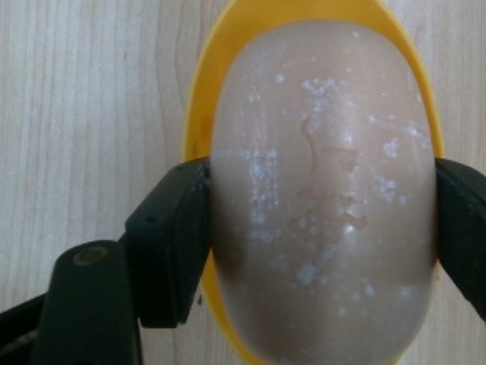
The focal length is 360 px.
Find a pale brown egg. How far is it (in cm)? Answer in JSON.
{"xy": [323, 177], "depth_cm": 7.4}
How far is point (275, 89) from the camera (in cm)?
8.3
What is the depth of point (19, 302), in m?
0.156
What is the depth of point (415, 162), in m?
0.081
